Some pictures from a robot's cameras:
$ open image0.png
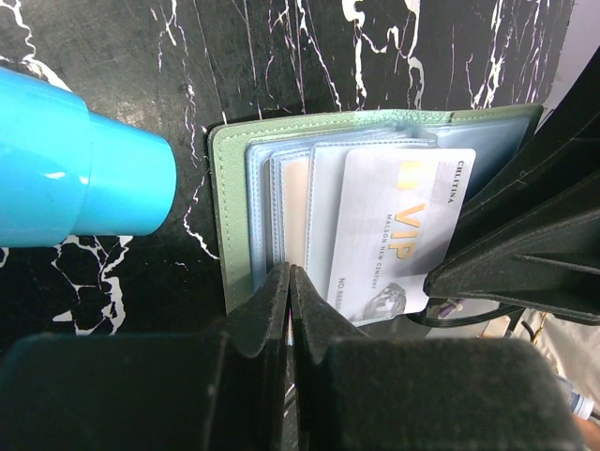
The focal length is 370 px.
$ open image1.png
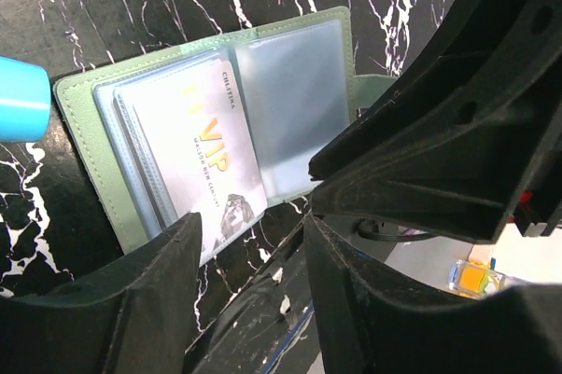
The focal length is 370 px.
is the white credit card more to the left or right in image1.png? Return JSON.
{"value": "left"}

